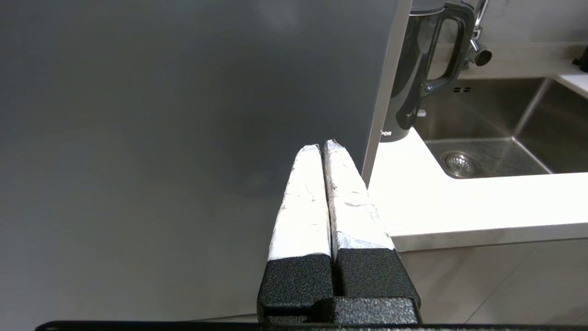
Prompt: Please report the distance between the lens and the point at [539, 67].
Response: 83.2 cm.

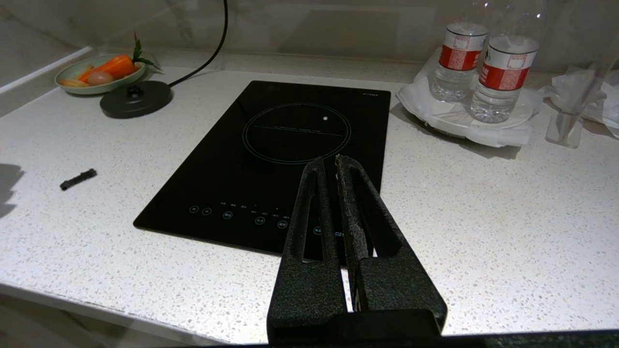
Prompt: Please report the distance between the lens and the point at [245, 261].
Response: 37.2 cm.

